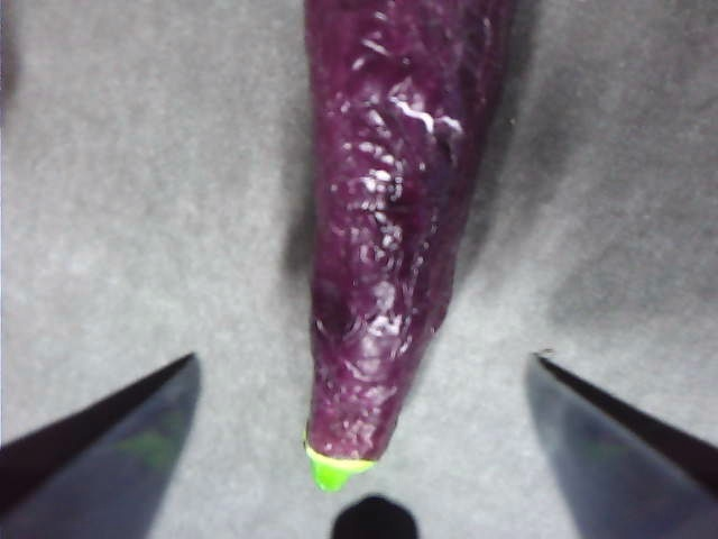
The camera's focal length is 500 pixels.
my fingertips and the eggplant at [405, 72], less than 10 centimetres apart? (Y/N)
Y.
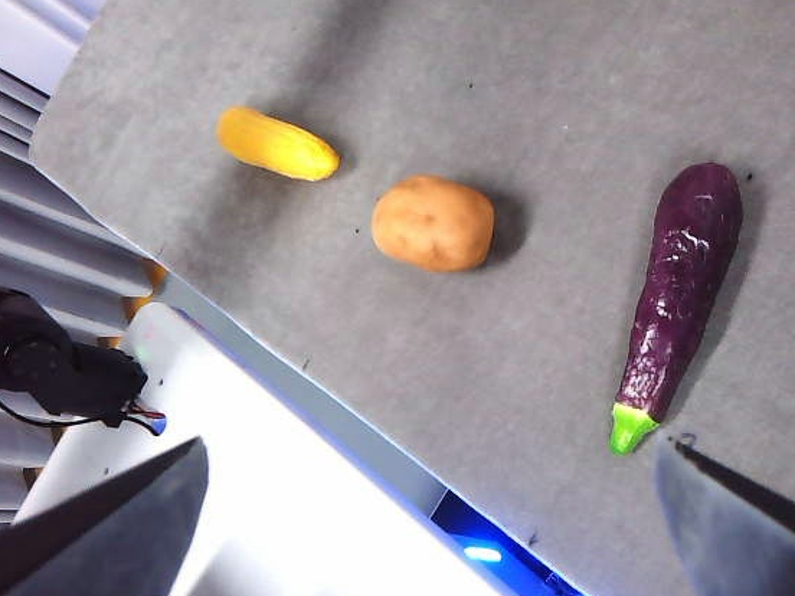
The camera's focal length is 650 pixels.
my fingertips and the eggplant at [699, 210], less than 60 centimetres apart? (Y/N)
Y.
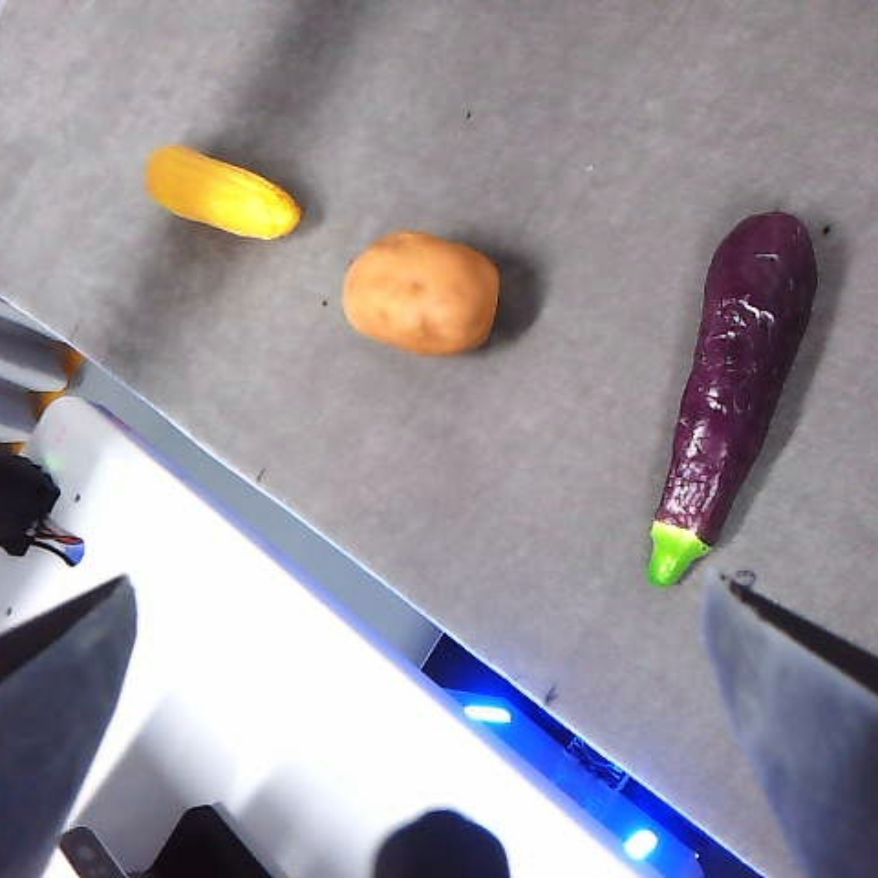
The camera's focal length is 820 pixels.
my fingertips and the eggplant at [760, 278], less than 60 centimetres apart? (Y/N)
Y.
